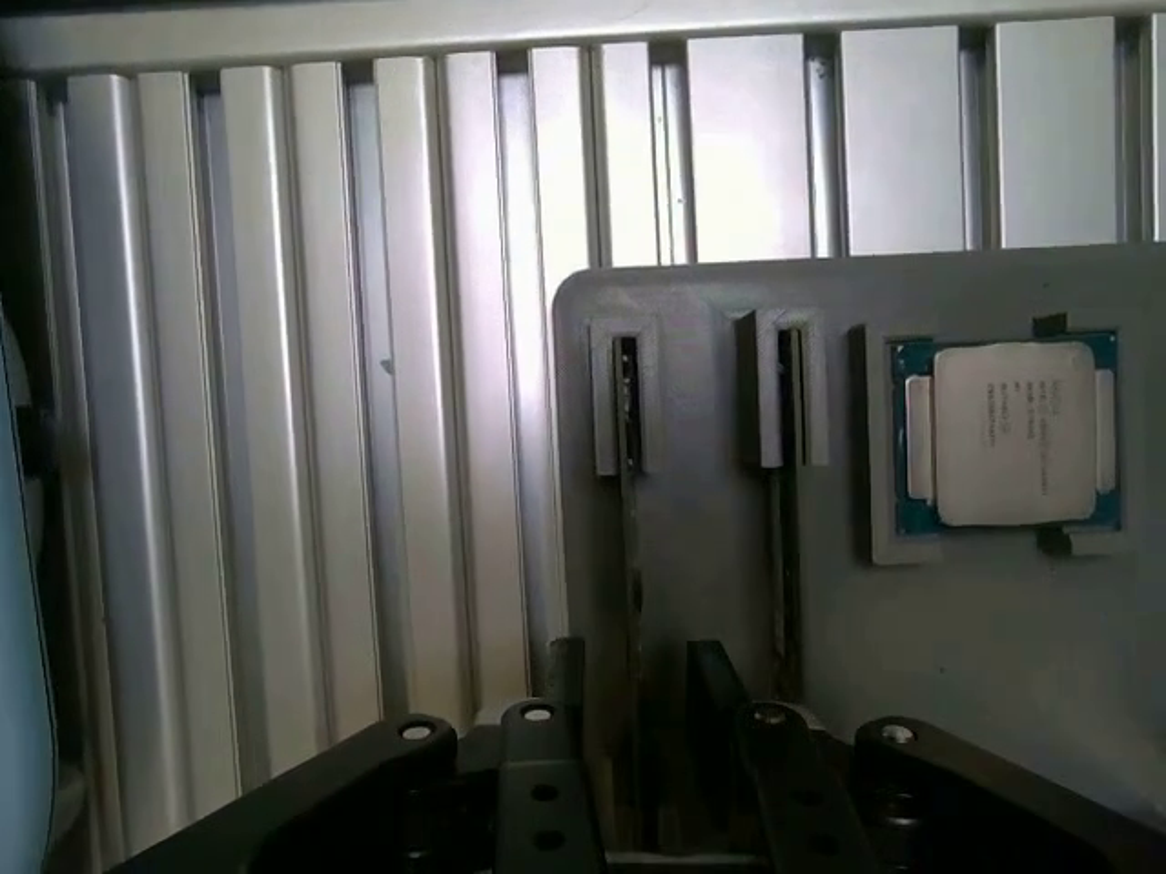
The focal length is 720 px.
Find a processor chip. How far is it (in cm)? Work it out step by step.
Pixel: (1013, 401)
Endpoints: (1015, 343), (1015, 525)
Apparent span = 525 - 343 = 182 px
Actual span ~ 4.2 cm
Depth = focal length * actual span / apparent span = 720 * 4.2 / 182 = 16.6 cm
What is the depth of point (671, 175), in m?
0.19
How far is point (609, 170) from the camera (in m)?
0.19
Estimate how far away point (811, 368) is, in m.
0.16
